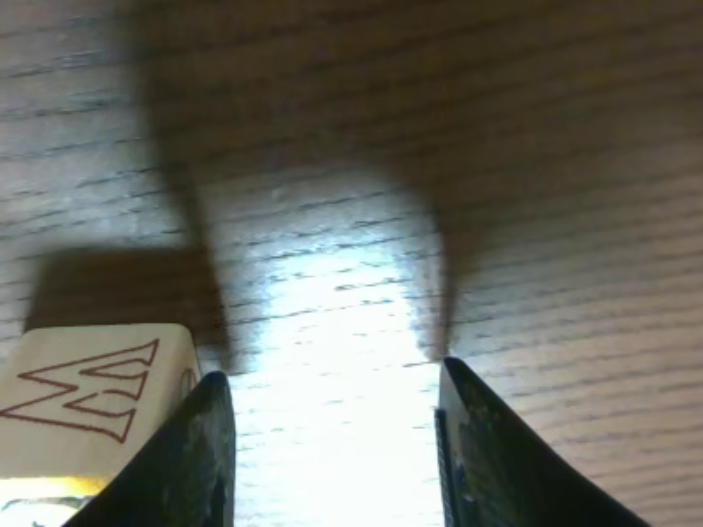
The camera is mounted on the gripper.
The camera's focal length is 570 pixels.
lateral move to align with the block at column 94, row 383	left: 1.4 in
